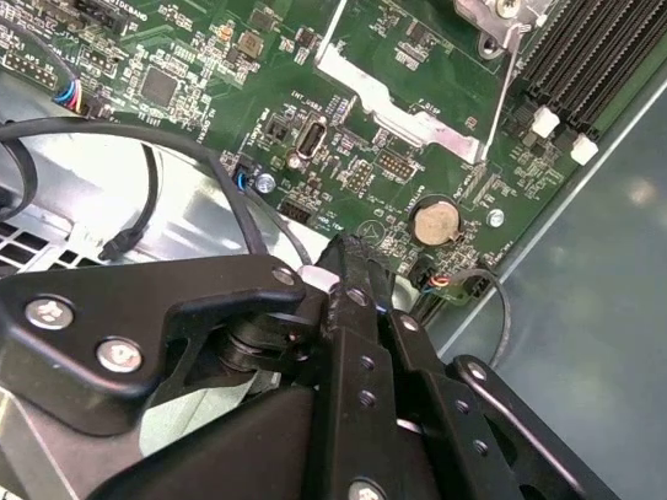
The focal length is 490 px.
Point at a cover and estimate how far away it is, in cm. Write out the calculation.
Position in the image: (394, 113)
Edge pixels: (319, 61), (473, 162)
Apparent span = √((473 - 319)² + (162 - 61)²) = 184 px
Real span ≈ 7.4 cm
Depth = focal length · real span / apparent span = 490 · 7.4 / 184 = 19.7 cm
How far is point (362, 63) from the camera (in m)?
0.181
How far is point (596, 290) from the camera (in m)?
0.173
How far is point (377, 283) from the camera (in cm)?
14.6
